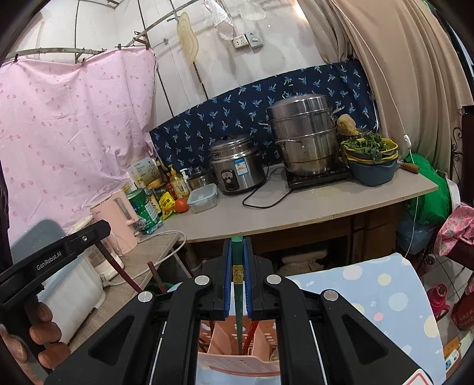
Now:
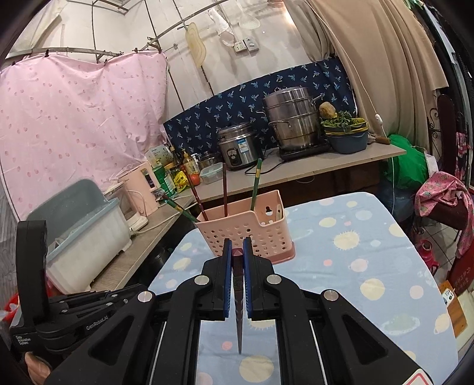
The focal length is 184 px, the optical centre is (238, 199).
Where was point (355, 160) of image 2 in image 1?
[384, 200]
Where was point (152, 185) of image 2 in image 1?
[128, 217]
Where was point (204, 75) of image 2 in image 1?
[197, 75]
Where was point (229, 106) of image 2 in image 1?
[225, 113]
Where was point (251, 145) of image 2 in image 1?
[252, 165]
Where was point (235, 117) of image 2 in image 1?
[233, 126]
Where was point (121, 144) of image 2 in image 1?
[95, 162]
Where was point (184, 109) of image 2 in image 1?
[173, 115]
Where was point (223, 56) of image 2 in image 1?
[221, 53]
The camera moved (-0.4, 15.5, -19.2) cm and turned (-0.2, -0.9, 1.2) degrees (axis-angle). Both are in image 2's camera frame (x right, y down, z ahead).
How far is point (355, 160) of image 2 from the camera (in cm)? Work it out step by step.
Same point in image 1: (384, 200)
Lens distortion: too large to triangulate
Depth ≈ 65.5 cm
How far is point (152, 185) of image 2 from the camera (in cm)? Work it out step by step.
Same point in image 1: (128, 217)
Lens distortion: too large to triangulate
Depth ≈ 89.2 cm
